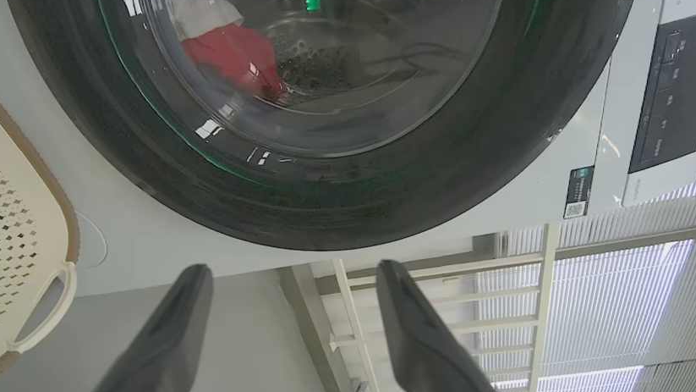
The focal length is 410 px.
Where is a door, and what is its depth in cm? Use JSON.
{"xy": [358, 202], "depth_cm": 42.8}
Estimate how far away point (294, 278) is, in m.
1.653
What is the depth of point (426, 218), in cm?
42.0
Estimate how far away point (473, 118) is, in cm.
37.0
